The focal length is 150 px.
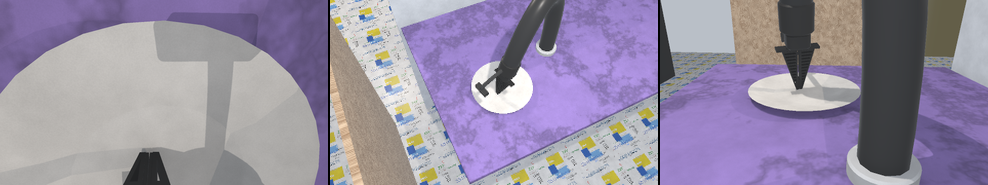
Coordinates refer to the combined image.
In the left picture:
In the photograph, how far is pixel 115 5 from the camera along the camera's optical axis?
0.292 feet

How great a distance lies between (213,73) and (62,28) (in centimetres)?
9.7

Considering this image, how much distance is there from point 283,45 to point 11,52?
0.179 meters

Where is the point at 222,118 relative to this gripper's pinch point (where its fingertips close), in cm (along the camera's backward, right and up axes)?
(0.2, 5.4, 3.1)

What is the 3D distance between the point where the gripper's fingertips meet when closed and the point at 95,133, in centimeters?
4.4

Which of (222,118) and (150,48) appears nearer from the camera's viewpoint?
(150,48)

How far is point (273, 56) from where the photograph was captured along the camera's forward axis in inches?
4.18

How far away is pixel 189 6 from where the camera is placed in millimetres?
93

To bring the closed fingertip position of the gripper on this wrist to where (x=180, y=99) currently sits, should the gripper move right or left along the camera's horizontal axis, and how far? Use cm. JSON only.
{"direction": "right", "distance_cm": 2.2}

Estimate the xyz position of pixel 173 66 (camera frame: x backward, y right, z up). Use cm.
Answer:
(-9.0, 0.6, 1.6)

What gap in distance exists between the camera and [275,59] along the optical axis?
107 millimetres

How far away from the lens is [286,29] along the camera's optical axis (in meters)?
0.102

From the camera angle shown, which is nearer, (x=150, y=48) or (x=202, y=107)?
(x=150, y=48)

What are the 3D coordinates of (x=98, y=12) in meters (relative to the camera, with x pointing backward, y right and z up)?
(-0.089, -0.040, 0.048)

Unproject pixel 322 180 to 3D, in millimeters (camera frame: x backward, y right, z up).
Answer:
(-144, 154, -86)

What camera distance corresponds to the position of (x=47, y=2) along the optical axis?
0.086 metres

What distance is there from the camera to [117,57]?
84mm

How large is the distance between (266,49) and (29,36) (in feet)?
0.506

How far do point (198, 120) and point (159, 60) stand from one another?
0.054 metres

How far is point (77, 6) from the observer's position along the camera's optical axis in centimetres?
8.8

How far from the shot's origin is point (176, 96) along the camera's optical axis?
3.96 inches

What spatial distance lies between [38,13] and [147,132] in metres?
0.100

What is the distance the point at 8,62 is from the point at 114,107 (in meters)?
0.070
